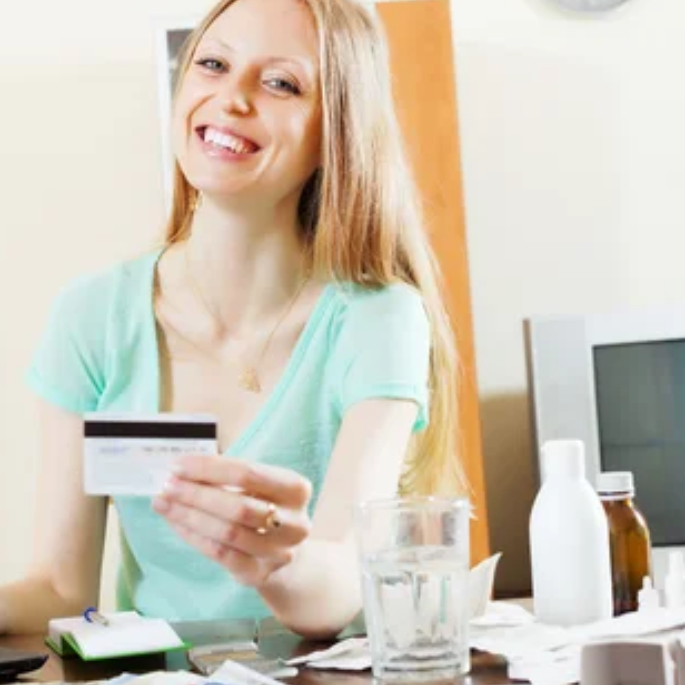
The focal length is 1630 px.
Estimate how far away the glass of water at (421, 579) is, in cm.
118.8
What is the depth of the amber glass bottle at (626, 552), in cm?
137.5
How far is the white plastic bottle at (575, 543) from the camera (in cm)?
133.5
